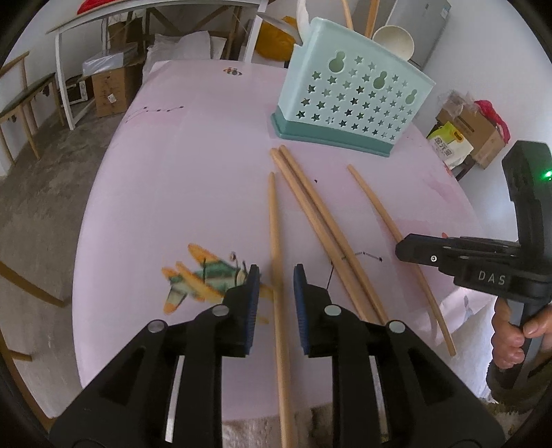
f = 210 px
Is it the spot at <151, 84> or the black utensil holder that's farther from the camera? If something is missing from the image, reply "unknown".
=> unknown
Which is further off, the star-punched utensil holder or the spot at <384, 299>? If something is missing from the image, reply "unknown".
=> the star-punched utensil holder
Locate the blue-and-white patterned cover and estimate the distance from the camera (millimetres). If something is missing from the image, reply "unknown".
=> unknown
